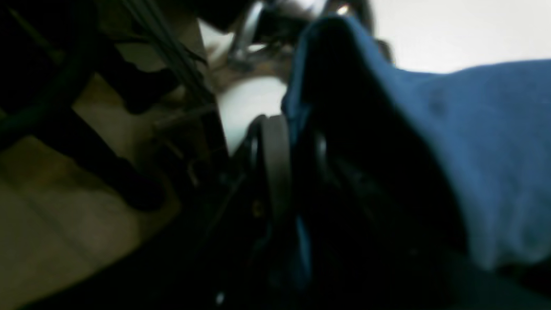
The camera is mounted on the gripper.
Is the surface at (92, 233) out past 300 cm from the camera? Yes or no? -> no
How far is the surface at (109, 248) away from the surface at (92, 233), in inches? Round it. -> about 4 in
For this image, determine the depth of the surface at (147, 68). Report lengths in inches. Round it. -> about 56 in
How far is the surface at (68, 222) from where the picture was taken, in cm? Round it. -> about 125 cm
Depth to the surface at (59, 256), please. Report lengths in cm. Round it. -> about 120 cm
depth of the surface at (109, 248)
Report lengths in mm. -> about 1184 mm
